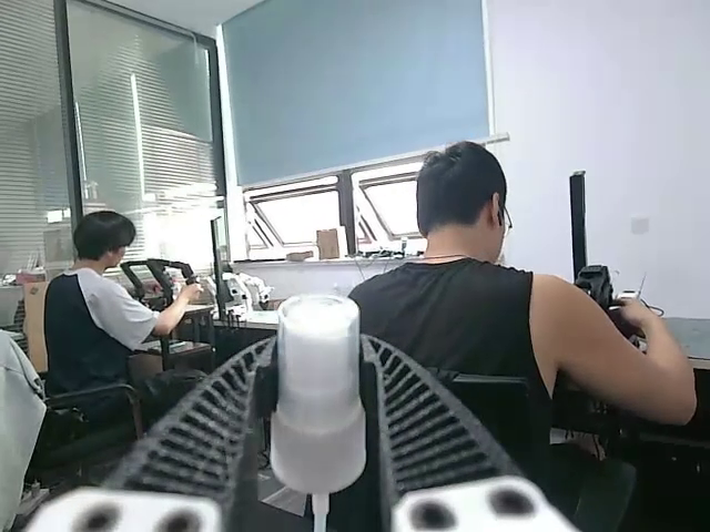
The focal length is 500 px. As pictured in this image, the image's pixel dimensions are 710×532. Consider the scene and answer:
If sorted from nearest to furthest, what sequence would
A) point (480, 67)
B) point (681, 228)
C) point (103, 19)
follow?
1. point (681, 228)
2. point (480, 67)
3. point (103, 19)

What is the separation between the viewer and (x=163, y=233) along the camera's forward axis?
3.265 m

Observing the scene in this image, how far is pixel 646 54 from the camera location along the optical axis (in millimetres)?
1849

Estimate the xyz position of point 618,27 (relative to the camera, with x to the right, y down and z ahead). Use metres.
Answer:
(1.015, -0.884, 1.904)

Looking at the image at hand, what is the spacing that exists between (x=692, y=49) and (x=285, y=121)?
6.788 ft

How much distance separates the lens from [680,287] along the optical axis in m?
1.818

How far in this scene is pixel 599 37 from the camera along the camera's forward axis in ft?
6.393

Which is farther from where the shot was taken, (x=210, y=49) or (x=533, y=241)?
(x=210, y=49)

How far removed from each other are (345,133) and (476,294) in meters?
2.180

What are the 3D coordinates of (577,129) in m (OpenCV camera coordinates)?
(0.911, -0.528, 2.021)

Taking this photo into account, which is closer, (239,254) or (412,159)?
(412,159)

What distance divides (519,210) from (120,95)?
2.470 m

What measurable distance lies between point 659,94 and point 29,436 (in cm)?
242.3

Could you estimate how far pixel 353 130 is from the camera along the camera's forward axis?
2735 mm

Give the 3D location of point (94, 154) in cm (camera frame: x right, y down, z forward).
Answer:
(-151.4, -63.4, 300.9)

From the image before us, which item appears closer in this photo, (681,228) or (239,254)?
(681,228)

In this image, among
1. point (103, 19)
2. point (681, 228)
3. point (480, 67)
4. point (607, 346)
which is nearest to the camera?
point (607, 346)

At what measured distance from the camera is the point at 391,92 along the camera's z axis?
2.560 m

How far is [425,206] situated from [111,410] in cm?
153.4

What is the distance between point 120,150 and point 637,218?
9.240 feet

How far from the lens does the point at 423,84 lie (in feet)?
8.005

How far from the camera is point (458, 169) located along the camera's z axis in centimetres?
84.6

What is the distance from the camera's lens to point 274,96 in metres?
3.120
